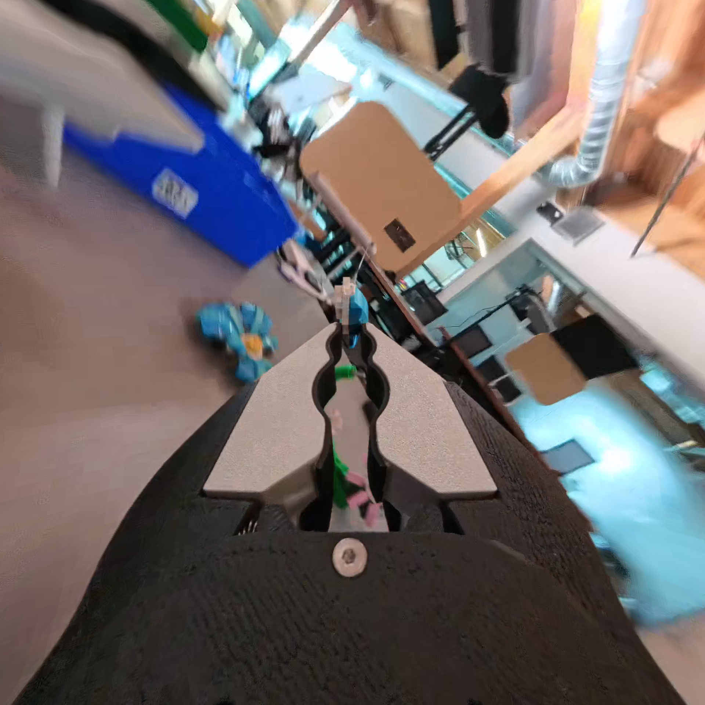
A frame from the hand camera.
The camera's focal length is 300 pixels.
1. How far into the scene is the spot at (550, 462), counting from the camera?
It's about 2103 millimeters away.
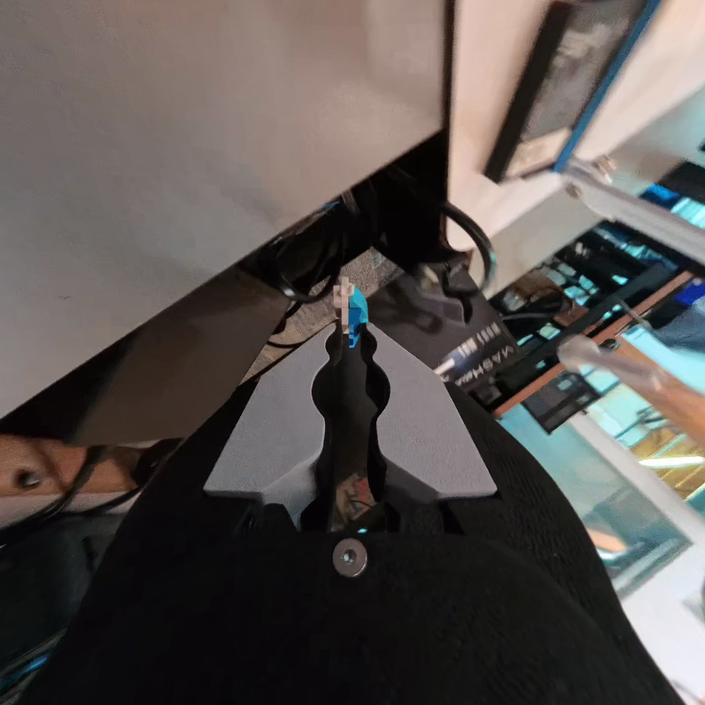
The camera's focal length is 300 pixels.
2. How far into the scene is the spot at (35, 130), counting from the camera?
It's about 57 millimeters away.
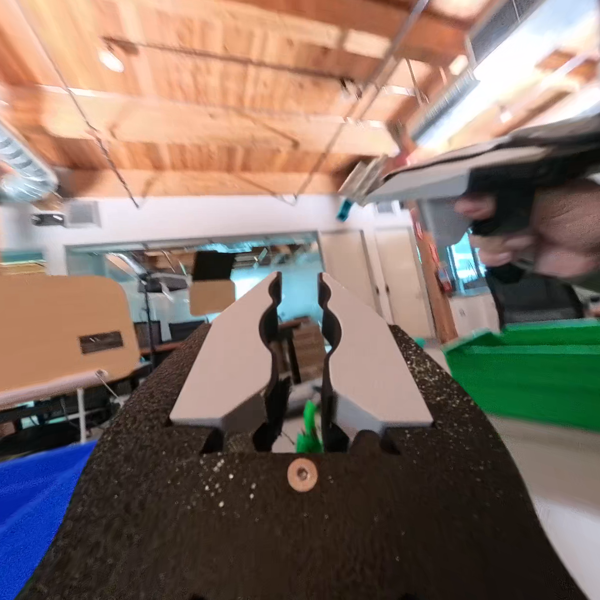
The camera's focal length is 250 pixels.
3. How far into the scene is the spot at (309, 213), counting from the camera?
It's about 4608 millimeters away.
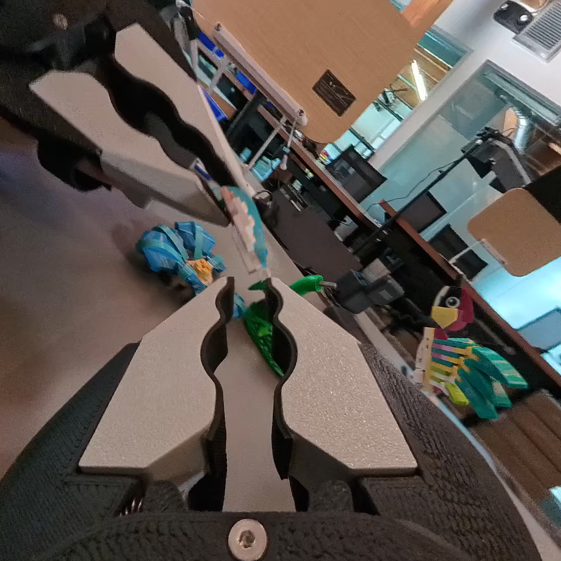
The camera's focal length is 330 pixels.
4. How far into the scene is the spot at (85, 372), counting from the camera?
It's about 162 millimeters away.
